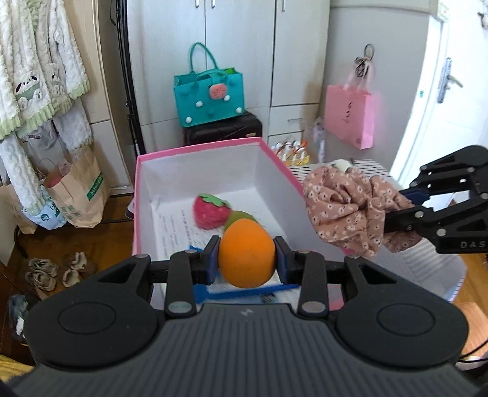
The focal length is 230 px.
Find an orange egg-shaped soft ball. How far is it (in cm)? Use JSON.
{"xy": [246, 248], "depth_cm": 12.8}
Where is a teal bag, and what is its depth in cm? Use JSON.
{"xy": [210, 95], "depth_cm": 85.4}
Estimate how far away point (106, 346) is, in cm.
3.6
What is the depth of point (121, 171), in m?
1.215
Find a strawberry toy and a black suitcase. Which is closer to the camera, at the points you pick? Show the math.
Strawberry toy: pixel (212, 211), depth ≈ 33.7 cm
Black suitcase: pixel (246, 126), depth ≈ 98.7 cm
Compare the depths: 33.7 < 98.7
Answer: strawberry toy
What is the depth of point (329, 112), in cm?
110.0
